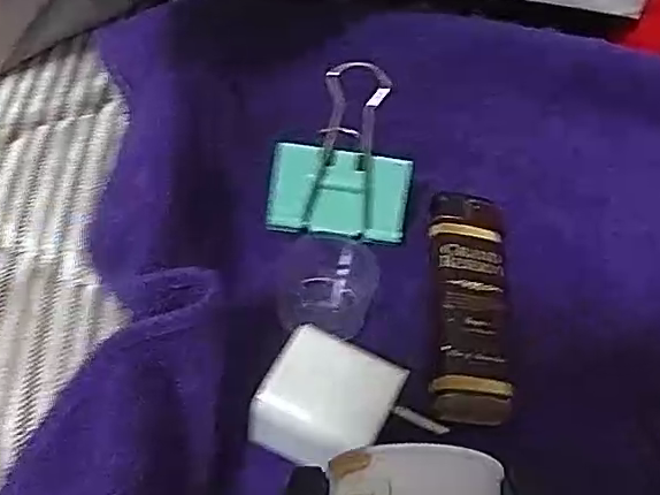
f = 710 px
To land on the teal binder clip, should the white charger cube at (324, 396) move up or down on screen?
Answer: Up
On the screen, to get to the dark brown tube, which vertical direction does the teal binder clip need to take?
Answer: Down
Pretend the robot grabs the teal binder clip and brings it to the dark brown tube. Does the gripper carry it left or right in the frame?
Answer: Right
The teal binder clip doesn't move. Which direction in the frame, up or down, does the purple towel at (598, 340) have to travel to reach it?
Answer: Up
Is the dark brown tube under 50 millimeters across? Answer yes or no.
Answer: Yes
